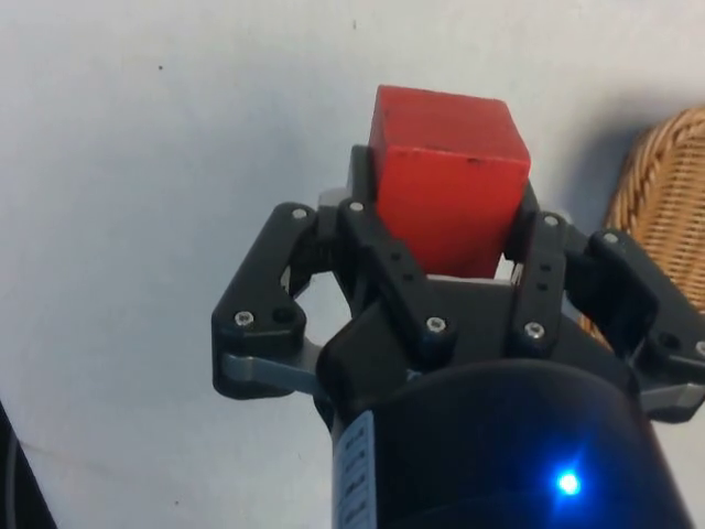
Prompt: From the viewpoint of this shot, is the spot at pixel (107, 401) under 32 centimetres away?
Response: no

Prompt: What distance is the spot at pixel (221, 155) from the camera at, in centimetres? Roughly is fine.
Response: 42 centimetres

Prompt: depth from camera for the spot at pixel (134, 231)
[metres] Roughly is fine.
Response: 0.45 metres

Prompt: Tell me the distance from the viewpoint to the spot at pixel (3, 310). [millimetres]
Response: 488 millimetres

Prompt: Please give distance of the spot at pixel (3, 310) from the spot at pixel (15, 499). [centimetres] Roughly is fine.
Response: 19 centimetres

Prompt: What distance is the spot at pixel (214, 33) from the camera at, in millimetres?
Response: 377 millimetres

